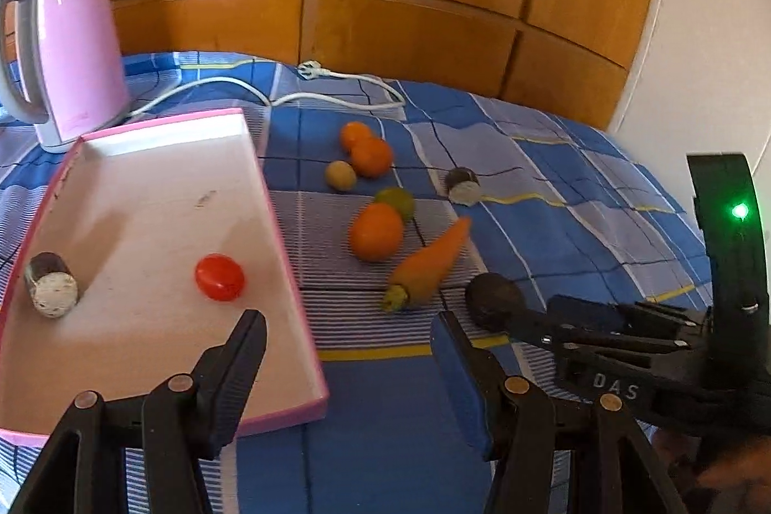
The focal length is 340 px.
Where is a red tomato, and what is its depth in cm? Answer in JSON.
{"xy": [219, 277], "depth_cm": 17.7}
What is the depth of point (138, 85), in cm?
43.7
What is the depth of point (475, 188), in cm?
29.5
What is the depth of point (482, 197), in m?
0.321
